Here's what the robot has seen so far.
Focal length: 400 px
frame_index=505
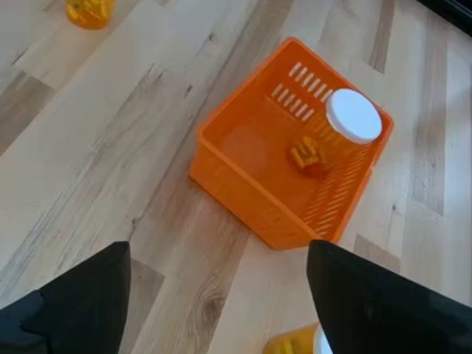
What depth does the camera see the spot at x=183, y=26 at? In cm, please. The camera is 37.9 centimeters from the spot at x=183, y=26.
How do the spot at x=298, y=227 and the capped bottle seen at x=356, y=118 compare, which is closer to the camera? It looks like the spot at x=298, y=227 is nearer.
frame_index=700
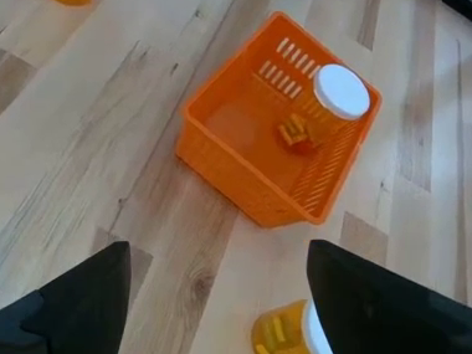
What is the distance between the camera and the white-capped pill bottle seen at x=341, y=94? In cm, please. It's 30.5 centimeters away.
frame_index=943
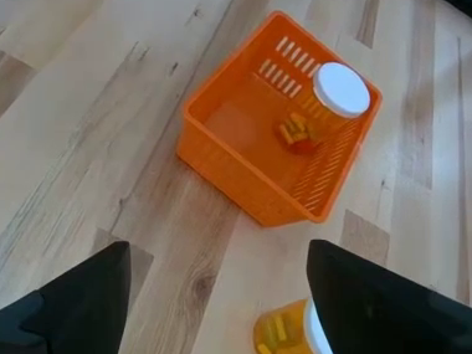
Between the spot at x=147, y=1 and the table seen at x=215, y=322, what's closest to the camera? the table seen at x=215, y=322
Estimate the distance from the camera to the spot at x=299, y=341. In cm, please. The camera is 22.3 centimeters from the spot at x=299, y=341.
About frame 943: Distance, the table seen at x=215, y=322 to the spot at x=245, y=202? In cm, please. About 8.2 centimeters apart.
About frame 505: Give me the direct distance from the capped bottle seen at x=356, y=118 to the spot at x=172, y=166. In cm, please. 14.1 centimeters or so.
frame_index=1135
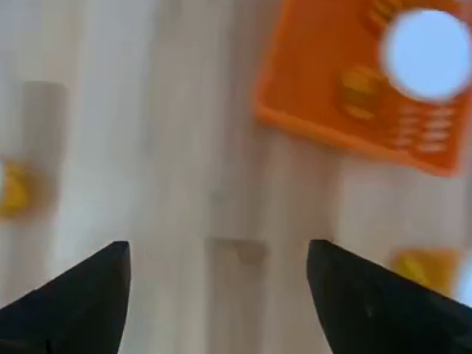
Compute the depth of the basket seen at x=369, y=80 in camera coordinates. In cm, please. Around 27.5 centimeters.
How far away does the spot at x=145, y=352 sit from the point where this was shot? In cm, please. It's roughly 23.2 centimeters from the lens.
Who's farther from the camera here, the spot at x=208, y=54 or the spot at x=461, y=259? The more distant is the spot at x=208, y=54.
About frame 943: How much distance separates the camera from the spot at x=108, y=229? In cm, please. The camera is 24.8 centimeters from the spot at x=108, y=229.
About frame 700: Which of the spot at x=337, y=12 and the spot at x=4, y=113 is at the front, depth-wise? The spot at x=4, y=113 sits closer.
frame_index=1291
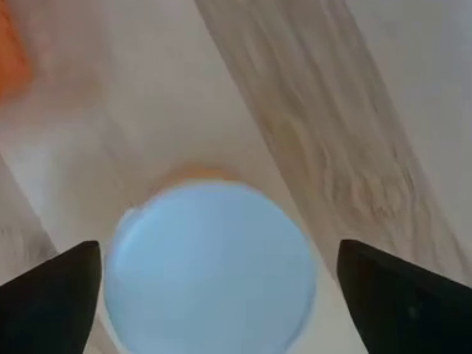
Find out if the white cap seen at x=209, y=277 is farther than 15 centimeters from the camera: no
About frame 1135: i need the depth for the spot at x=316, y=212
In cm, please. Close to 26.3 centimeters.
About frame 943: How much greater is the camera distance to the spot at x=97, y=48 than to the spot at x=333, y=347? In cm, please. by 21.3 centimeters
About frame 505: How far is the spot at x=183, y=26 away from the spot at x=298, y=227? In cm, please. Approximately 23.0 centimeters.
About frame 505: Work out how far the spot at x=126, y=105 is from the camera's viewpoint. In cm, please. Looks like 30.6 centimeters.
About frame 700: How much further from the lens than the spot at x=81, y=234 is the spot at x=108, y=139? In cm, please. Just about 3.8 centimeters.
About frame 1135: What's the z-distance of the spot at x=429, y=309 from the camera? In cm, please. Estimated at 7.0 centimeters.
